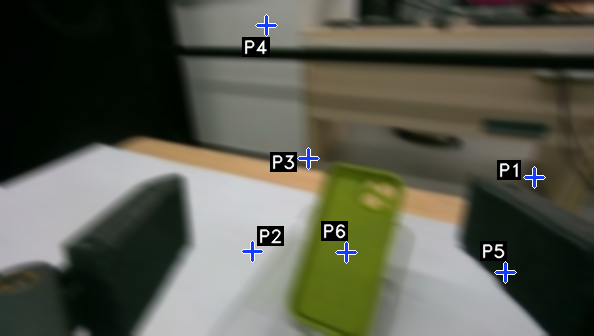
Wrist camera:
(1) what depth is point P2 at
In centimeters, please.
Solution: approx. 36.1 centimetres
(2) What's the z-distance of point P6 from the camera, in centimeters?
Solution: approx. 28.1 centimetres
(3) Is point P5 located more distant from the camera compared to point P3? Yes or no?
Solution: no
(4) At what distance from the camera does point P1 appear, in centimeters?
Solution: approx. 158.0 centimetres
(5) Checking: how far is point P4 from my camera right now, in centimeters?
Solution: approx. 140.7 centimetres
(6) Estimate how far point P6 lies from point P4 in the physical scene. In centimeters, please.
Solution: approx. 135.7 centimetres
